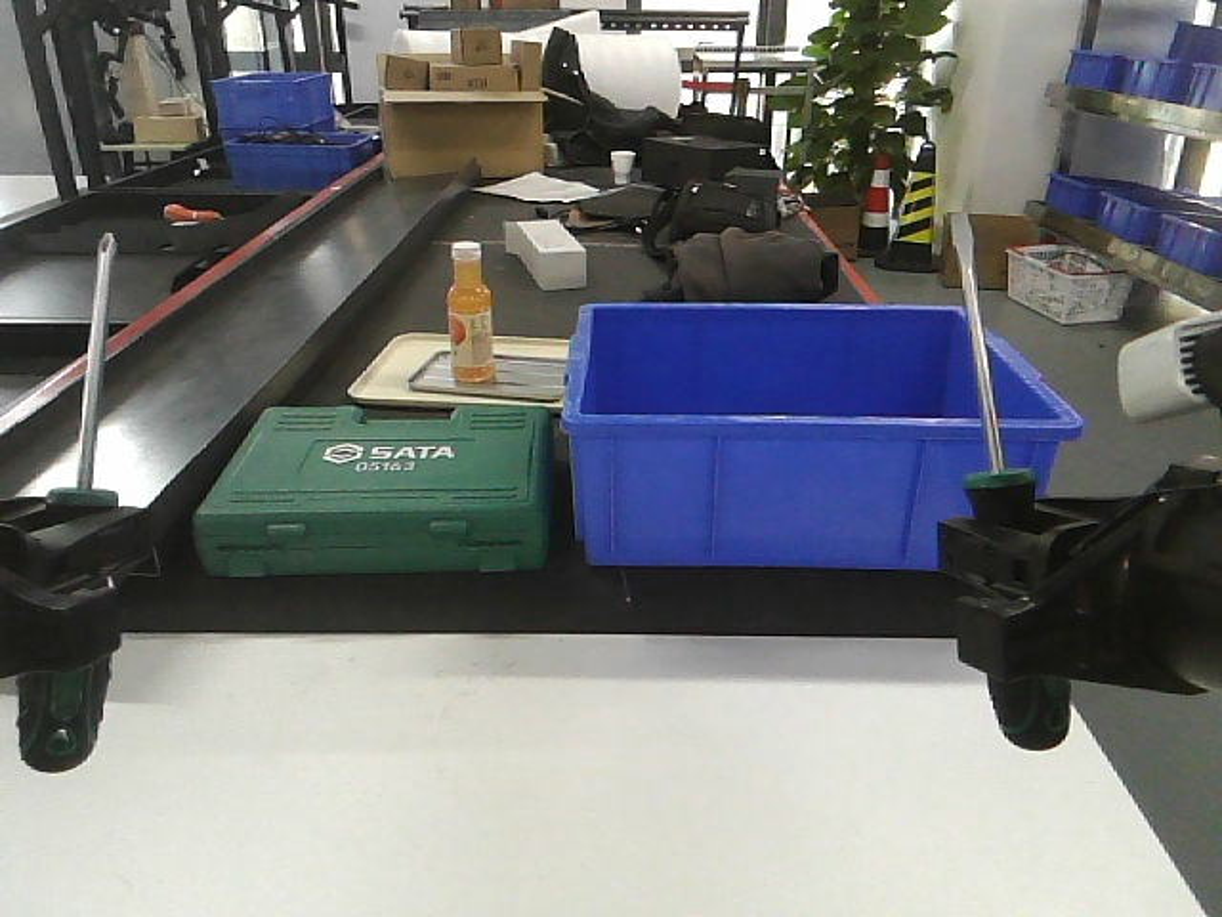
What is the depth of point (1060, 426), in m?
0.86
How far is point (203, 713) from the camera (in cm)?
83.2
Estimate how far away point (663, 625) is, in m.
0.92
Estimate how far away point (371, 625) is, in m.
0.93
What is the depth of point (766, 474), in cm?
89.5
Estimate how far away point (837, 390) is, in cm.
119.5
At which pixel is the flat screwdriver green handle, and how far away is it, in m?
(1028, 713), 0.360 m
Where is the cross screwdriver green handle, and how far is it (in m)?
(62, 715), 0.357 m
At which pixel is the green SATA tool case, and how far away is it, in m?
(317, 490), 0.960 m
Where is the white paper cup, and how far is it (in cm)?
(621, 161), 276.8 cm
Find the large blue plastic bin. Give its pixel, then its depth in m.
(716, 436), 0.869 m
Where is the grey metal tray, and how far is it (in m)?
(527, 377), 1.394 m
